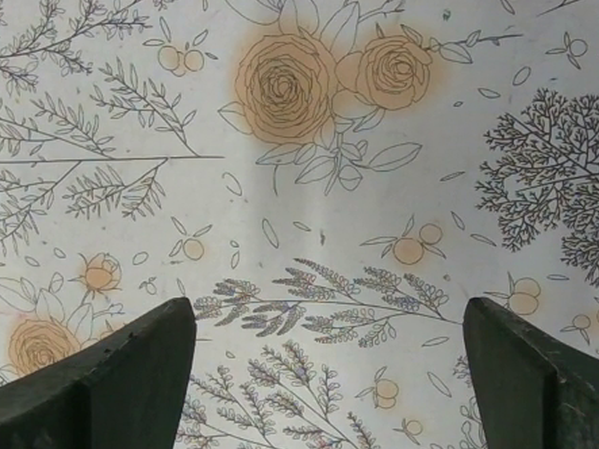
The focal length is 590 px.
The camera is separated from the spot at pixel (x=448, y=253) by twenty-two centimetres.
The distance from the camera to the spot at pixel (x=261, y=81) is twenty-three centimetres.
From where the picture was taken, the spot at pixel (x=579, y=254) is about twenty-one centimetres away.
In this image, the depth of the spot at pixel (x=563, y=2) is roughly nineteen centimetres.
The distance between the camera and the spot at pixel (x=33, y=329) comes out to twenty-eight centimetres.
